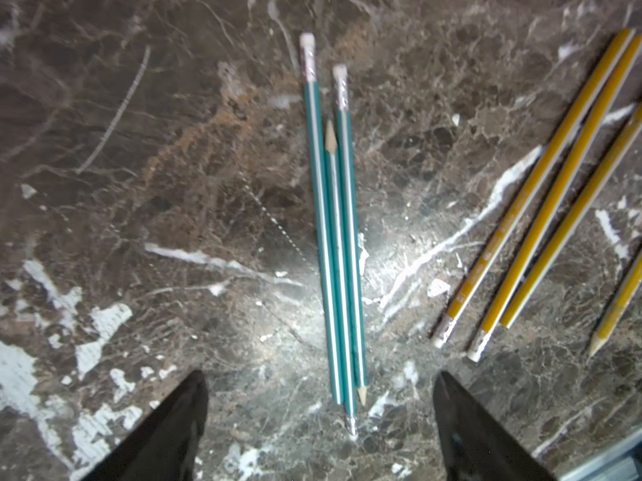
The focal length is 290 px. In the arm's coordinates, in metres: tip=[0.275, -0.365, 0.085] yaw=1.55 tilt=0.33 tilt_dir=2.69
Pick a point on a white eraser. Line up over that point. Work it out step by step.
White eraser: pixel (307, 38)
Where the gripper would land: (301, 296)
Error right in the picture: about 0.004 m
Error up in the picture: about 0.123 m
Picture right, in the arm's axes = (cos(yaw), sin(yaw)) = (cos(1.55), sin(1.55)) = (0.021, 1.000)
Picture up, in the arm's axes = (-sin(yaw), cos(yaw)) = (-1.000, 0.021)
Move = error right * picture right + error up * picture up = 0.004 * (0.021, 1.000) + 0.123 * (-1.000, 0.021) = (-0.123, 0.007) m
New position = tip + move = (0.275, -0.365) + (-0.123, 0.007) = (0.152, -0.358) m
Length of the move = sqrt((-0.123)^2 + 0.007^2) = 0.123 m
Lined up already (within 0.02 m)? 0.123 >= 0.02, so no
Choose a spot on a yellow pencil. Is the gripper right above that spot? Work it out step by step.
Yellow pencil: pixel (620, 42)
Where the gripper would land: (301, 296)
Error right in the picture: about 0.170 m
Error up in the picture: about 0.129 m
Picture right, in the arm's axes = (cos(yaw), sin(yaw)) = (cos(1.55), sin(1.55)) = (0.021, 1.000)
Picture up, in the arm's axes = (-sin(yaw), cos(yaw)) = (-1.000, 0.021)
Move = error right * picture right + error up * picture up = 0.170 * (0.021, 1.000) + 0.129 * (-1.000, 0.021) = (-0.125, 0.173) m
New position = tip + move = (0.275, -0.365) + (-0.125, 0.173) = (0.150, -0.192) m
Length of the move = sqrt((-0.125)^2 + 0.173^2) = 0.213 m
Lined up (within 0.02 m)? 0.213 >= 0.02, so no
